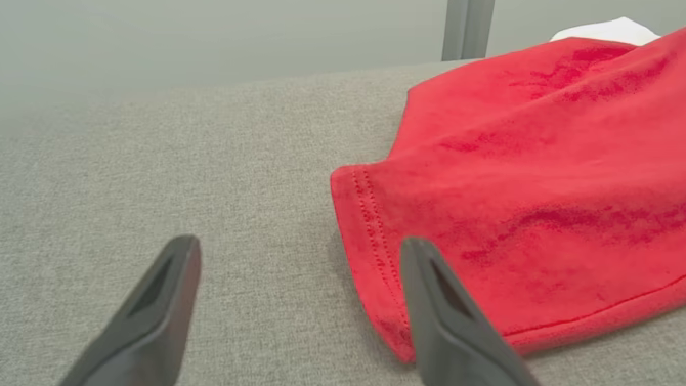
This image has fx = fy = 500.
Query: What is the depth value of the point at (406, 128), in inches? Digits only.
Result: 11.8
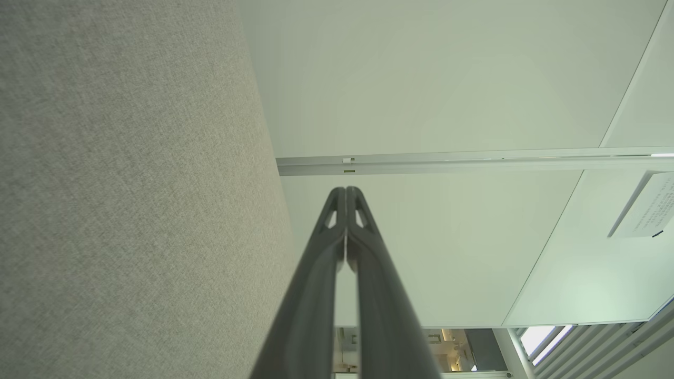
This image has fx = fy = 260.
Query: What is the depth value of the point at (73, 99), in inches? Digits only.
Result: 5.1
